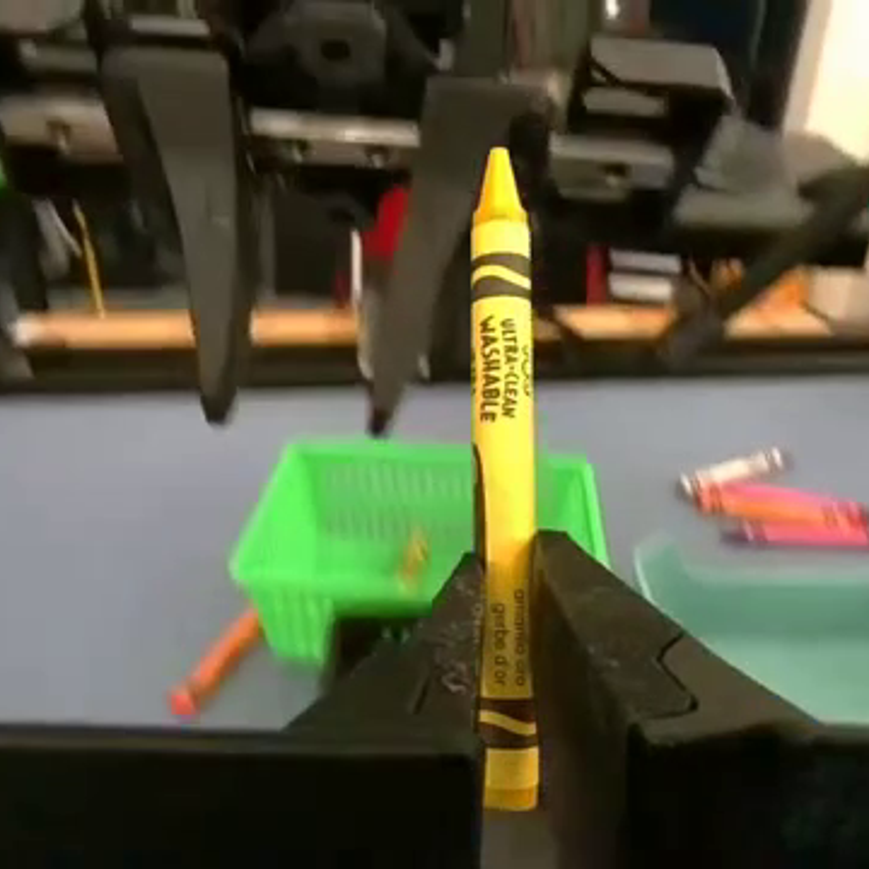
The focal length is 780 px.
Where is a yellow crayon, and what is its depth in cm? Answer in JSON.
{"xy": [503, 389], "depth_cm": 10.7}
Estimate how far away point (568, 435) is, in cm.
51.5
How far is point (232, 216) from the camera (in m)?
0.17
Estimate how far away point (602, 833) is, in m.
0.06
